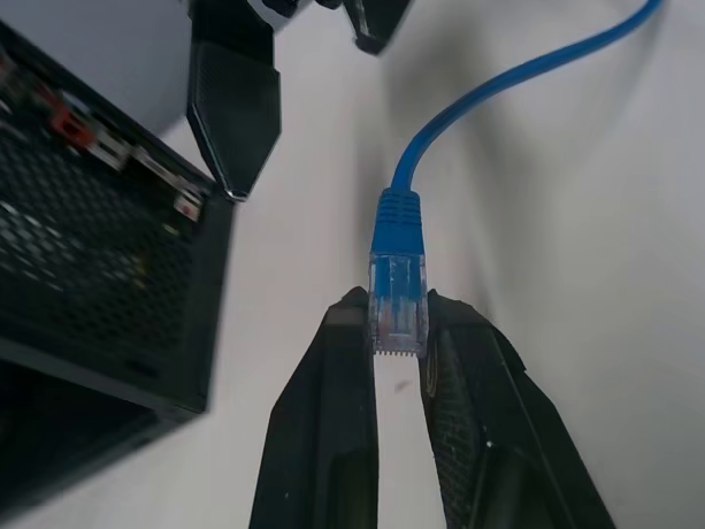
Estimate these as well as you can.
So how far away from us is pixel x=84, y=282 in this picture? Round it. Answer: 9 inches
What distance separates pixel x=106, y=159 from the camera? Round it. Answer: 11 inches
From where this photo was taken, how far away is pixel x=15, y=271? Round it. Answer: 8 inches
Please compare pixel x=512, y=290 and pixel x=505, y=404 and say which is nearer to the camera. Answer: pixel x=505, y=404
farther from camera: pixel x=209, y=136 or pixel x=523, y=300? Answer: pixel x=523, y=300
